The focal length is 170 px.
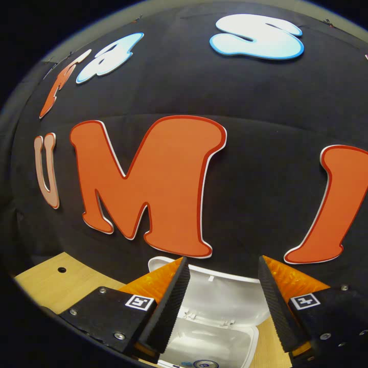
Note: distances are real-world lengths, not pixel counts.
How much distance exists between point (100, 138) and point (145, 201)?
0.534 feet

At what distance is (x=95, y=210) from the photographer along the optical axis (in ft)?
1.12

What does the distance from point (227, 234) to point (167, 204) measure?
120 mm

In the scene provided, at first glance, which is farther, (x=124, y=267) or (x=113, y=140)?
(x=124, y=267)

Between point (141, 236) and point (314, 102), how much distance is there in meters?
0.43

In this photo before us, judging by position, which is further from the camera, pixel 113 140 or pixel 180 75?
pixel 113 140

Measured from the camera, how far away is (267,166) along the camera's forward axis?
0.696 feet

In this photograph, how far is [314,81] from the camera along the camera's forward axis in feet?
0.49

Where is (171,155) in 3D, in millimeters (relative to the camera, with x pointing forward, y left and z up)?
(245, 20, 48)

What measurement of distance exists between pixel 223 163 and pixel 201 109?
0.10m

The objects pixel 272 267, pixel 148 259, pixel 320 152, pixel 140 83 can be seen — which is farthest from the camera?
pixel 148 259

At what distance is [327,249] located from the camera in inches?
8.11

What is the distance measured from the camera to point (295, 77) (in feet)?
0.53

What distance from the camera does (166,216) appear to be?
28.4 cm

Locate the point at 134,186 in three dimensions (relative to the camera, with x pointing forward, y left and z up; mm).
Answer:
(282, 89, -5)

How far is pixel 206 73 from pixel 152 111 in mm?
111

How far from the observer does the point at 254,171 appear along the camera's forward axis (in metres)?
0.22

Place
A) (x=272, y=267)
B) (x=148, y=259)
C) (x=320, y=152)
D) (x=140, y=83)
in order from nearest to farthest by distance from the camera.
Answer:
(x=272, y=267) → (x=320, y=152) → (x=140, y=83) → (x=148, y=259)

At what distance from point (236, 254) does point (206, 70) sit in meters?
0.37

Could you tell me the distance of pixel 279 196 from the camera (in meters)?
0.22

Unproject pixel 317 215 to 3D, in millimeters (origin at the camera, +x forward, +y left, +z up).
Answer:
(201, -217, -60)

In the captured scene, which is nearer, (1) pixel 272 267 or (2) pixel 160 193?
(1) pixel 272 267

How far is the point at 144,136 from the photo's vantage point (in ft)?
0.83
